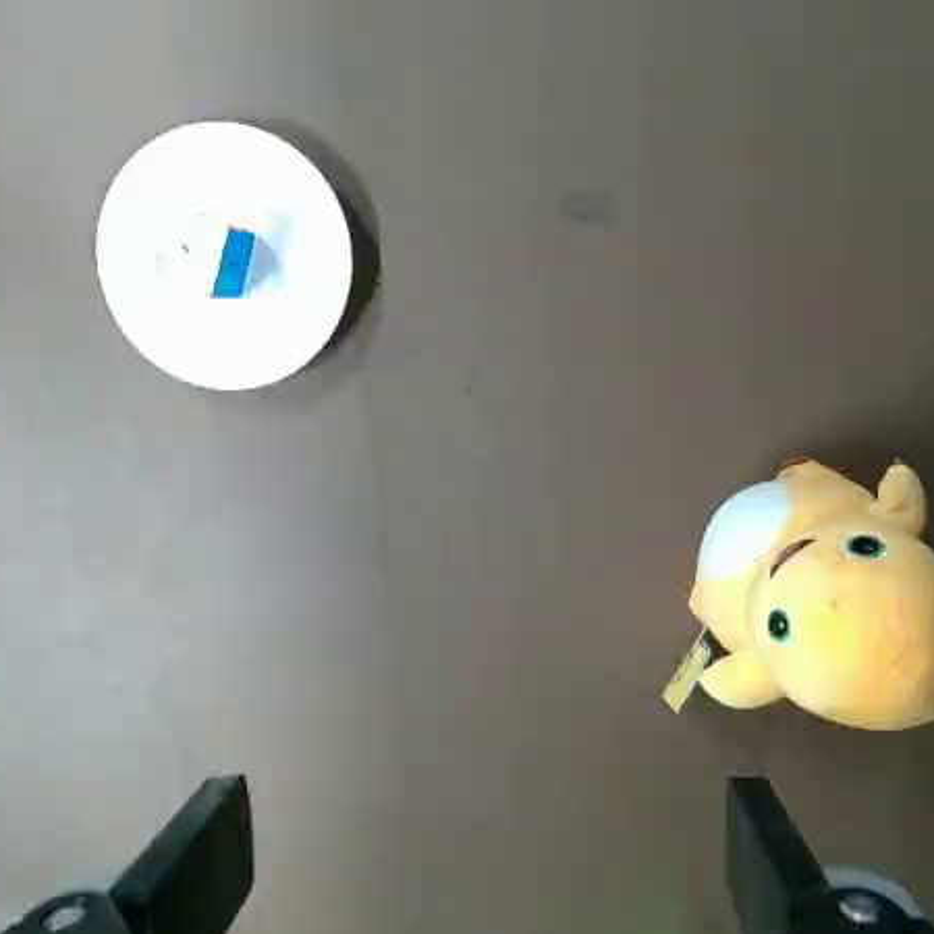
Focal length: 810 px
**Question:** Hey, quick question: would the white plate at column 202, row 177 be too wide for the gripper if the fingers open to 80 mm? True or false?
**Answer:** True

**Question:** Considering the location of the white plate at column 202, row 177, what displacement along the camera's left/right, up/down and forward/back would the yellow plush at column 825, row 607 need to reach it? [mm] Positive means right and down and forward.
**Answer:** [-381, -283, +168]

